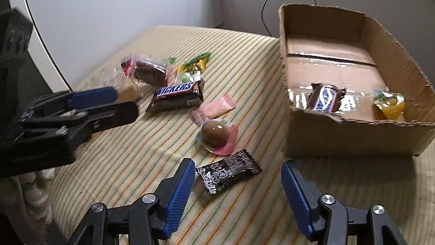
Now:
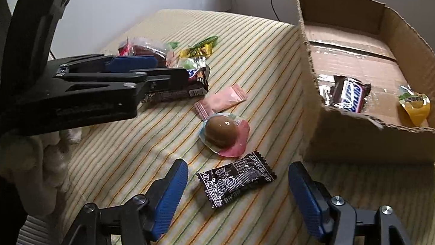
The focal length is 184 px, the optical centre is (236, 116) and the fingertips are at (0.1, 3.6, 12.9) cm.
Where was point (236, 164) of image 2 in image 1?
[227, 159]
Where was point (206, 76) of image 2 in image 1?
[201, 88]
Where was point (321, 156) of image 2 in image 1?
[299, 151]
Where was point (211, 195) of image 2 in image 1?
[207, 184]
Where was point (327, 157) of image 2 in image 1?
[305, 152]
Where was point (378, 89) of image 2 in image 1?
[355, 93]
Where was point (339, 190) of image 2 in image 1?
[318, 180]
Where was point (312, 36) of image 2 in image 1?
[294, 49]
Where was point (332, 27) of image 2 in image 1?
[315, 38]
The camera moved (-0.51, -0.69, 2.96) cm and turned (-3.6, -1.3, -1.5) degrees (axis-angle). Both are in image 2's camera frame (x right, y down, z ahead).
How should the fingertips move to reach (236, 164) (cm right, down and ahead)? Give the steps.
In image 1: (227, 159)
Lens distortion: small
With the camera's turn undone = (227, 159) rotated by (3.6, 1.3, 1.5) degrees = (230, 147)
Shift in y = 147 - 164 = -17 px
Pixels from centre = 147 - 116 = 31 px
Depth = (focal length * move down - pixels from centre * move ahead) / shift = (184 * (-0.69) - 31 * 2.96) / (-17) = (-126.96 - 91.76) / (-17) = -218.72 / (-17) = 12.9 cm
Right of the camera = (x - centre x) * depth / focal length = (236 - 236) * 12.9 / 184 = 0.0 cm
Down from the camera = (y - centre y) * depth / focal length = (164 - 116) * 12.9 / 184 = 3.4 cm
From the fingertips = (right, down, depth) - fingertips = (0.0, 3.4, 12.9) - (0.1, 3.6, 12.9) = (-0.1, -0.2, 0.0) cm
Would the fingertips close on that exact spot? yes
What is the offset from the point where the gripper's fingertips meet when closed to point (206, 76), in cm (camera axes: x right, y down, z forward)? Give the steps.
In image 1: (201, 88)
Lens distortion: small
With the camera's turn undone = (201, 88) rotated by (3.6, 1.3, 1.5) degrees = (206, 75)
Shift in y = 75 - 76 = -1 px, too small to triangulate
Depth by eye ~ 18.4 cm
Right of the camera = (x - centre x) * depth / focal length = (206 - 236) * 18.4 / 184 = -3.0 cm
Down from the camera = (y - centre y) * depth / focal length = (76 - 116) * 18.4 / 184 = -4.0 cm
From the fingertips = (right, down, depth) - fingertips = (-3.0, -4.0, 18.4) - (0.1, 3.6, 12.9) = (-3.1, -7.6, 5.5) cm
Would the fingertips close on that exact spot? no
